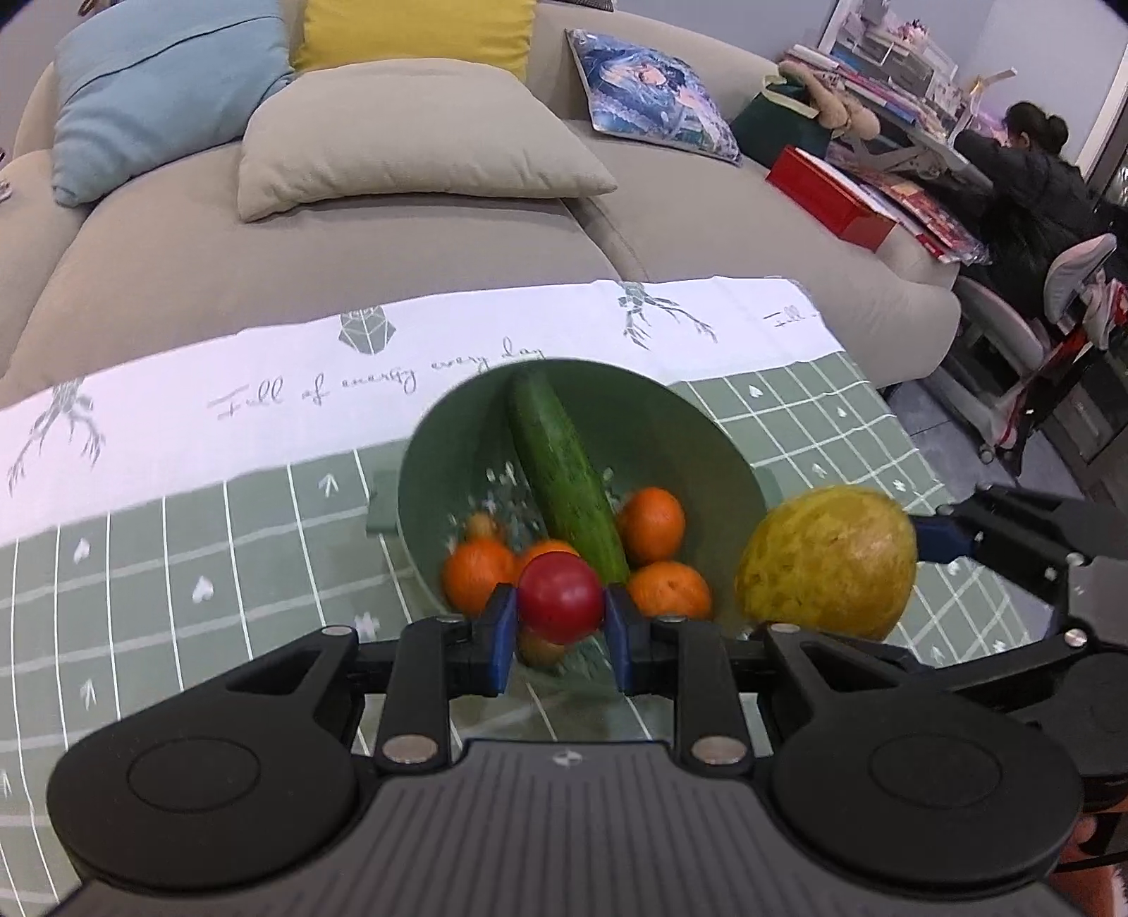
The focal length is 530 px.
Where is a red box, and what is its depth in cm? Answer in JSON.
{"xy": [816, 186], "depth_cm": 84.6}
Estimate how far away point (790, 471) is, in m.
0.426
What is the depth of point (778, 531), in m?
0.163
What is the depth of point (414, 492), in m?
0.255
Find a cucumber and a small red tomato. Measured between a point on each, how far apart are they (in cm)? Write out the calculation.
Cucumber: at (565, 485), depth ~ 28.4 cm
Small red tomato: at (558, 587), depth ~ 14.8 cm
Gap in the image plane ~ 2.6 cm
Depth gap = 28.4 - 14.8 = 13.6 cm
Total distance = sqrt(gap in the image plane**2 + depth gap**2) = sqrt(2.6**2 + 13.6**2) = 13.8 cm
